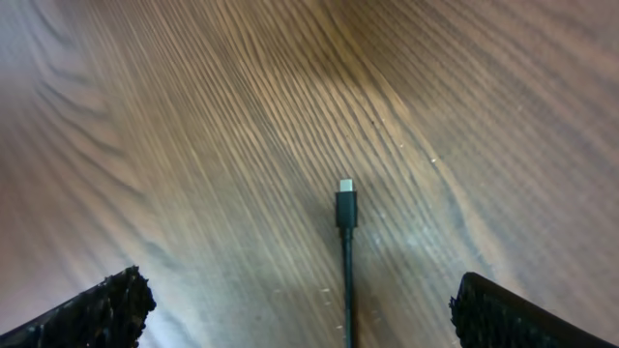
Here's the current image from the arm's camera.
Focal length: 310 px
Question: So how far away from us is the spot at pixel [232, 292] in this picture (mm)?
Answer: 179

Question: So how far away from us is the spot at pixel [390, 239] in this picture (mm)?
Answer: 175

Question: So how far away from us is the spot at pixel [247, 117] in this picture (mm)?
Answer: 198

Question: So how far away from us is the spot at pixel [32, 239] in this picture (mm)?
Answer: 199

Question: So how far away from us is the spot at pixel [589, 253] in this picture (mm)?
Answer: 163

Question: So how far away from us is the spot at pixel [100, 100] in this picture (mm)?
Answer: 213

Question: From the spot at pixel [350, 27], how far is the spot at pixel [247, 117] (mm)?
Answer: 88

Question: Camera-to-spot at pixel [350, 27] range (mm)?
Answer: 201

